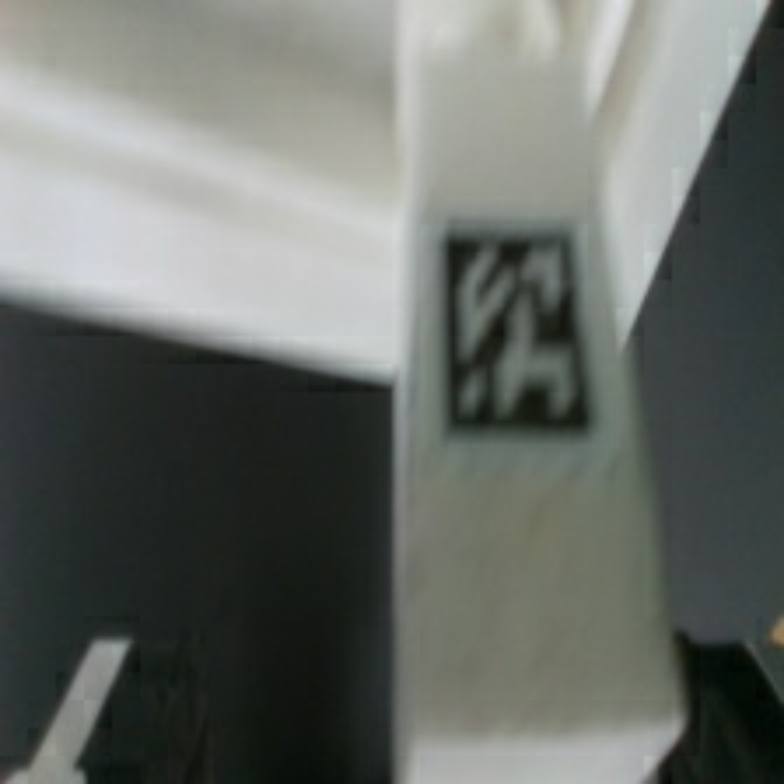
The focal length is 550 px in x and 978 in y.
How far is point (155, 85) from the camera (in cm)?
12.3
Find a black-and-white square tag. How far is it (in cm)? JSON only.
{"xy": [512, 323], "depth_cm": 8.1}
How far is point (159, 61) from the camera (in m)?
0.126
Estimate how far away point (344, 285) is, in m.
0.133
